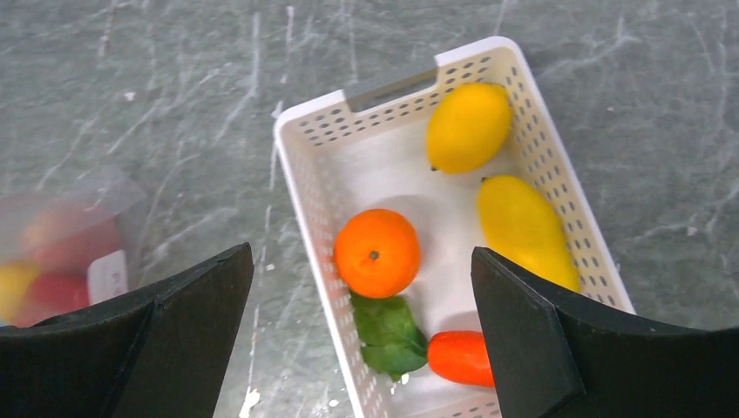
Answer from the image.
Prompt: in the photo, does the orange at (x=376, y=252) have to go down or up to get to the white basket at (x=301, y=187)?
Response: up

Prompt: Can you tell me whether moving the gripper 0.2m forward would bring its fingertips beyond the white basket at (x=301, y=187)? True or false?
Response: true

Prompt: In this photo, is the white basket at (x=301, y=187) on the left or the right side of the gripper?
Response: left

